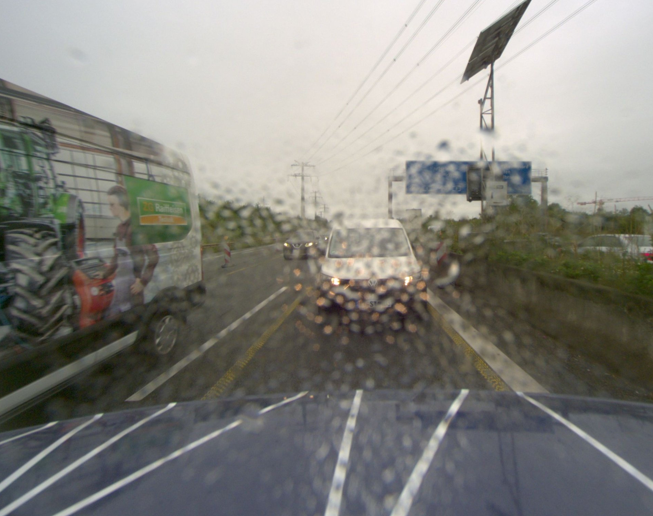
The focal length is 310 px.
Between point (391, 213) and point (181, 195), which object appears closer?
point (181, 195)

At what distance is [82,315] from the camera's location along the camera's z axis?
2.91m

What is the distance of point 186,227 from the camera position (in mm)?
4512

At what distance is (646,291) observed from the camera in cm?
290

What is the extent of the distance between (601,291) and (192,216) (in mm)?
5637

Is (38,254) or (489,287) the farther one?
(489,287)

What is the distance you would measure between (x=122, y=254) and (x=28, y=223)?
906 millimetres

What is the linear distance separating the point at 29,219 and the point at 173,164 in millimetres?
2139

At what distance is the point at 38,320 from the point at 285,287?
284 inches

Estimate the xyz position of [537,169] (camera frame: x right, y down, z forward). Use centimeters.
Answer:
(2714, -1128, 3624)

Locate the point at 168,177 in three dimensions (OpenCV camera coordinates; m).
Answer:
(-1.99, -1.06, 4.21)

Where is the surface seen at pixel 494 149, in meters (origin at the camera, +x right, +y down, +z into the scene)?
(4.85, -3.10, 8.22)

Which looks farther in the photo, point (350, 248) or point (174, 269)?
point (350, 248)

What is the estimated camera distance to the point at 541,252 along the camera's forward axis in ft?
19.4

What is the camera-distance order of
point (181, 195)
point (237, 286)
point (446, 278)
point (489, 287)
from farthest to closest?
point (237, 286) > point (446, 278) > point (489, 287) > point (181, 195)

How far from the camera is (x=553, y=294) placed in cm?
407

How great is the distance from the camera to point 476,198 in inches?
348

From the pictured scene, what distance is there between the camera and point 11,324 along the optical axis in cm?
238

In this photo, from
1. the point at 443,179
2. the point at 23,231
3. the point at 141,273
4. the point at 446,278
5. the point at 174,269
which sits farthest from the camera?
the point at 443,179

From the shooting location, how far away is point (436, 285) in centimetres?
802

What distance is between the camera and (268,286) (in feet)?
33.2

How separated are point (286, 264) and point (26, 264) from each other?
45.8 feet

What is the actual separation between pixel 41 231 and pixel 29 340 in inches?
30.6
